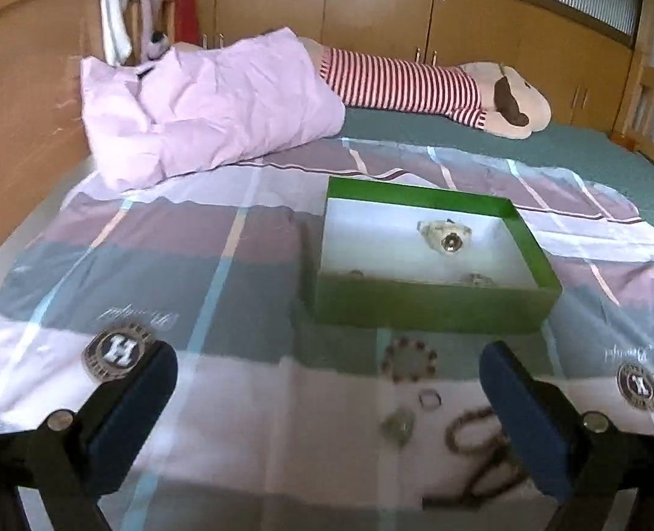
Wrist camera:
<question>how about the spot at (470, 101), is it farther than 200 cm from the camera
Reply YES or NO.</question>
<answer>NO.</answer>
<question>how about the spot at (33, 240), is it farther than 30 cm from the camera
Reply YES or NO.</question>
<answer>YES.</answer>
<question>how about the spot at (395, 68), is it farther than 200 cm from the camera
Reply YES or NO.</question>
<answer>NO.</answer>
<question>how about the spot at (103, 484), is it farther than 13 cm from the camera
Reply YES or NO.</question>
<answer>NO.</answer>
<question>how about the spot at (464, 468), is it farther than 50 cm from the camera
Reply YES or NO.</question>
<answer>NO.</answer>
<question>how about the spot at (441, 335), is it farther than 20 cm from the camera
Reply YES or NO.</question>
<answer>YES.</answer>
